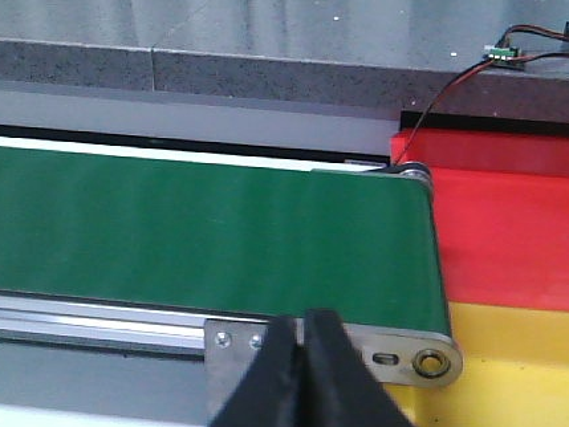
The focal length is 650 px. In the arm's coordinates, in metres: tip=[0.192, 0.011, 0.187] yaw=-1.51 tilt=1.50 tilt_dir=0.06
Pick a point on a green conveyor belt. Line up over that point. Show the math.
Green conveyor belt: at (223, 238)
Where the gripper would land: below the image
Gap right in the image ≈ -0.043 m
Gap up in the image ≈ 0.212 m
Image right, in the arm's axes = (cos(yaw), sin(yaw)) = (cos(-1.51), sin(-1.51)) = (0.061, -0.998)
Image up, in the arm's axes = (-sin(yaw), cos(yaw)) = (0.998, 0.061)
Move = gap right · image right + gap up · image up = -0.043 · (0.061, -0.998) + 0.212 · (0.998, 0.061) = (0.209, 0.056) m
Target = tip + move = (0.192, 0.011) + (0.209, 0.056) = (0.401, 0.067) m
Distance to move = √(0.209² + 0.056²) = 0.216 m
Lined up to begin with (within 0.02 m)? 0.216 ≥ 0.02, so no
